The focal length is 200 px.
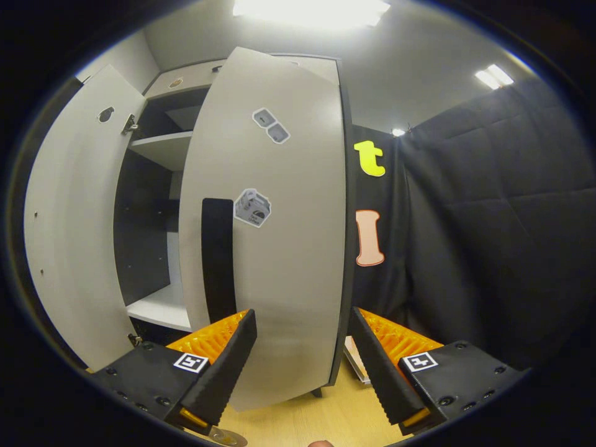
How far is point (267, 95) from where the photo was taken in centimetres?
31.5

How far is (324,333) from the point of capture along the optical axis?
322 mm

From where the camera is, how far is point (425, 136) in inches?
34.53

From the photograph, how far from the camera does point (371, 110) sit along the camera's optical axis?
1.208 meters

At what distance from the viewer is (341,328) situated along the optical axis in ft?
1.073

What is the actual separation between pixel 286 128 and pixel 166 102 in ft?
1.321

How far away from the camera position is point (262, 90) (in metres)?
0.314

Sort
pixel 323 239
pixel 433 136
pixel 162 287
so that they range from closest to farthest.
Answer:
1. pixel 323 239
2. pixel 162 287
3. pixel 433 136

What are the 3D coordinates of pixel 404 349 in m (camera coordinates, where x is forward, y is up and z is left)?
(0.075, -0.078, -0.058)

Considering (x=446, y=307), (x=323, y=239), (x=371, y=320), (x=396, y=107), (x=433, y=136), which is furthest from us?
(x=396, y=107)

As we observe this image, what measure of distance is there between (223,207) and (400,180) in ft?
3.659

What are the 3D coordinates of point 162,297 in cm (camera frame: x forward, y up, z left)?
(44.4, -24.7, 40.6)

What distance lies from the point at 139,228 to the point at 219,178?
36.5cm

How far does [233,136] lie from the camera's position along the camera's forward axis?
29.7 centimetres

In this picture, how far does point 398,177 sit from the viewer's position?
3.534 ft

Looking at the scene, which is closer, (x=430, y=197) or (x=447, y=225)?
(x=447, y=225)

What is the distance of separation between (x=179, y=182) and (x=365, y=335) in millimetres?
720

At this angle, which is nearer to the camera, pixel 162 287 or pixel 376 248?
pixel 162 287

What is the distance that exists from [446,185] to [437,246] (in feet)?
1.161

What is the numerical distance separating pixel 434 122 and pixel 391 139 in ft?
1.252

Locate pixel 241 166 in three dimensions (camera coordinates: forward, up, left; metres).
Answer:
(0.300, 0.105, 0.093)

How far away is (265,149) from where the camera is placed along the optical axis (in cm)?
30.9
